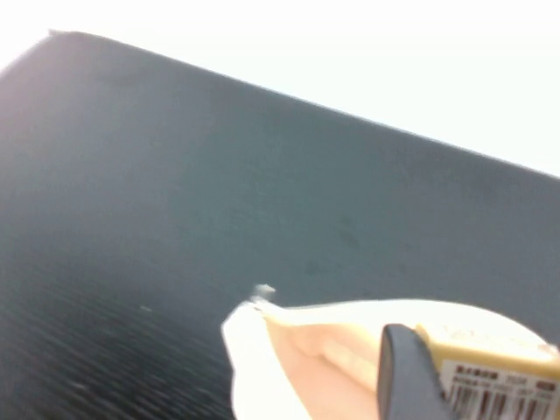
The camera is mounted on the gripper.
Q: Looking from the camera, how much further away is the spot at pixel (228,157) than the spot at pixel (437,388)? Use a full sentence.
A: Subtracting the depth of the spot at pixel (437,388) from that of the spot at pixel (228,157) gives 33.0 cm.
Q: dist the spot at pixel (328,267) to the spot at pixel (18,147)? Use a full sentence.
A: As the crow flies, the spot at pixel (328,267) to the spot at pixel (18,147) is 29.1 cm.
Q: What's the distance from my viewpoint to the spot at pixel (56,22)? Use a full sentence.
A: The distance between the lens and the spot at pixel (56,22) is 56.1 cm.
